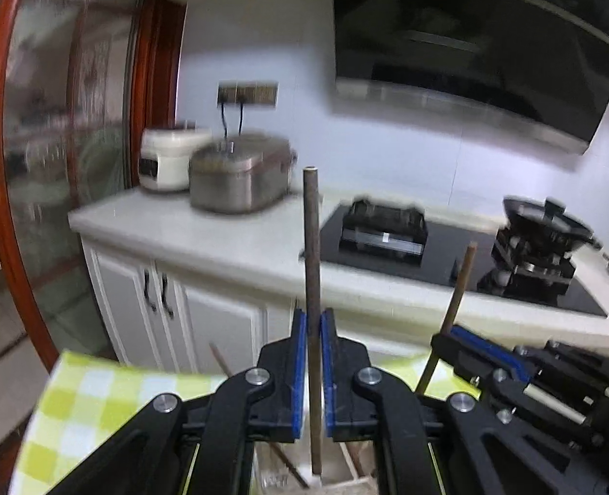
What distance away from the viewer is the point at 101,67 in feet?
2.67

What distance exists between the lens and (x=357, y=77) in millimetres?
804

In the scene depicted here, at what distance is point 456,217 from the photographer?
0.96 m

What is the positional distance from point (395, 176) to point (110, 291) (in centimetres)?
105.9

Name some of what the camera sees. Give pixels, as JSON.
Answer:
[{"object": "yellow-checked desk", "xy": [73, 411]}]

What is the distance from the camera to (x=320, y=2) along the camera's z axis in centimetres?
81.5

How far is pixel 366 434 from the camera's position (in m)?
0.07

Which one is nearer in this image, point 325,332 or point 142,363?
point 325,332

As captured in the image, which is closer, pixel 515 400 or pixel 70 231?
pixel 515 400

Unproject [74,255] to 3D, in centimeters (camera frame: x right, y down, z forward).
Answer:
(-93.3, 3.2, 94.7)

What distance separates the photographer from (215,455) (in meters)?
0.05

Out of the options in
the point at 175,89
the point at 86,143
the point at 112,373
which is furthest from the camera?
the point at 175,89

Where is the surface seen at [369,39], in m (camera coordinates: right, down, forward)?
(0.180, -0.590, 0.687)

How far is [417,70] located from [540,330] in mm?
752

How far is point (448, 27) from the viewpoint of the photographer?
1.877ft

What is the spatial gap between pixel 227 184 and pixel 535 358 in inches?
30.08

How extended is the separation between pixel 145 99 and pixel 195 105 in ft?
0.79

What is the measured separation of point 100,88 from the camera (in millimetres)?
861
